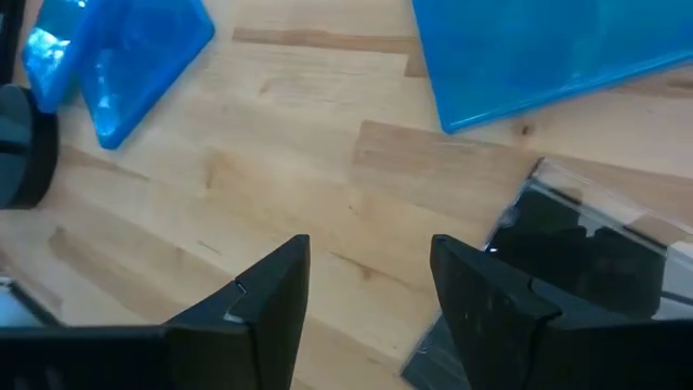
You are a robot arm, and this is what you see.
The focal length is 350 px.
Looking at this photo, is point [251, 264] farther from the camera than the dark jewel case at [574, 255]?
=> Yep
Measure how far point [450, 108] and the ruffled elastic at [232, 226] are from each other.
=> This photo doesn't show any ruffled elastic.
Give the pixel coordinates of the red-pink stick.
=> This photo doesn't show any red-pink stick.
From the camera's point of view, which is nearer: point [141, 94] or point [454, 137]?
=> That would be point [454, 137].
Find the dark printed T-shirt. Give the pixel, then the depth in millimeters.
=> I don't see any dark printed T-shirt in this image.
